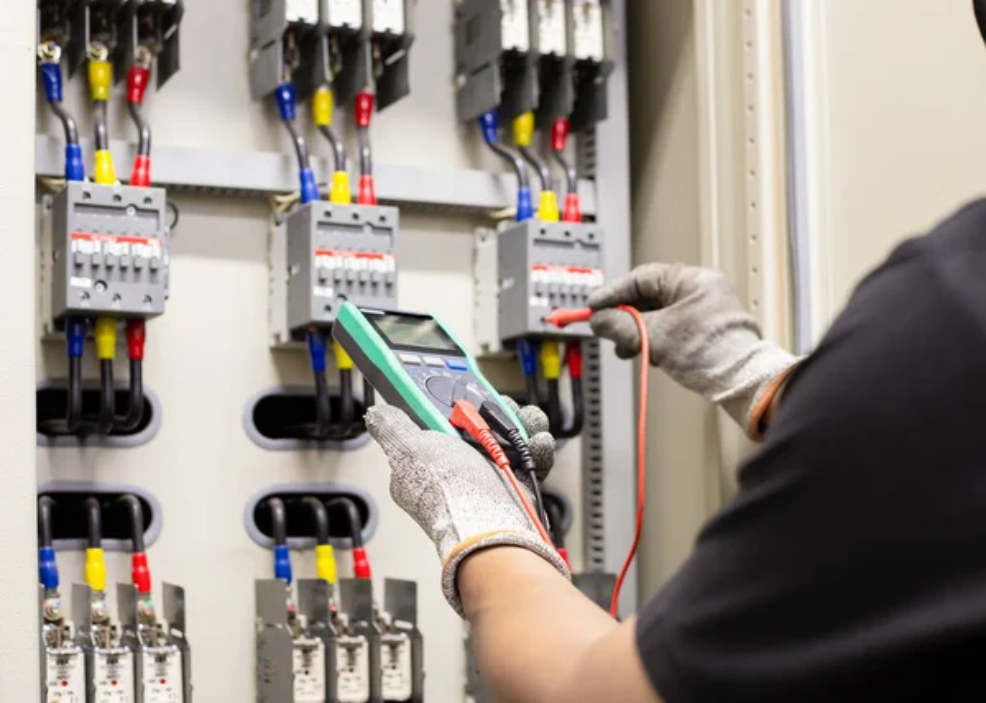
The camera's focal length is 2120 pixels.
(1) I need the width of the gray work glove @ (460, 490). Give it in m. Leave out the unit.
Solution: 0.1
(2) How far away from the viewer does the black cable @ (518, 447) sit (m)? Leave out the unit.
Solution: 1.5
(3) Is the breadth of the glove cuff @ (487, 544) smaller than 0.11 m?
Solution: yes
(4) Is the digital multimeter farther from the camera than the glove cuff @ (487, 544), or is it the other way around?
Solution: digital multimeter
